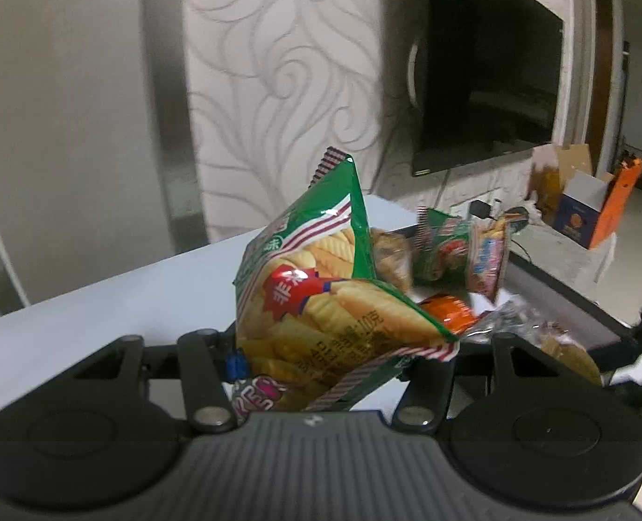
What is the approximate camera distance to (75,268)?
1.395ft

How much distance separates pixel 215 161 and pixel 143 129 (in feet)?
0.50

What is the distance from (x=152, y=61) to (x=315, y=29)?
0.30 meters

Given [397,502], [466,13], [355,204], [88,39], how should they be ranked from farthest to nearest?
[466,13], [88,39], [355,204], [397,502]

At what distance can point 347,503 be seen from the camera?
0.139 ft

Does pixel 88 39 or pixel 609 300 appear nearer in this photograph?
pixel 88 39

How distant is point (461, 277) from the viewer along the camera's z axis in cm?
34.2

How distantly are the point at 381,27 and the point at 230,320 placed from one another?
622mm

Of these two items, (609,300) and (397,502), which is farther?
(609,300)

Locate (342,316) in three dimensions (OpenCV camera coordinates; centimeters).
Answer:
(0.5, 1.4, 8.4)

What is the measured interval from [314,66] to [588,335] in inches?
23.16

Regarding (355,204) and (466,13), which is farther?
(466,13)

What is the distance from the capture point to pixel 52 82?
29.6cm

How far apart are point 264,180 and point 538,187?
4.592 feet

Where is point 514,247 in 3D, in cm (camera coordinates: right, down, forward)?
(71.6, -3.7, 114.3)

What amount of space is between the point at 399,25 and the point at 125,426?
0.79 metres

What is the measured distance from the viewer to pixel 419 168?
0.71 m

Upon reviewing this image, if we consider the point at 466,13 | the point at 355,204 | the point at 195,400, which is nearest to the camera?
the point at 195,400

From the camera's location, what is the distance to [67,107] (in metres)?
0.33

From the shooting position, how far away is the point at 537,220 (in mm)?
1268

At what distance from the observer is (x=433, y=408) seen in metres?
0.06

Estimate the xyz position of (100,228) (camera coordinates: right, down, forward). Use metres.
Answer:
(-0.318, -0.041, 0.427)

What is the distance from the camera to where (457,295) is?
36.4 centimetres
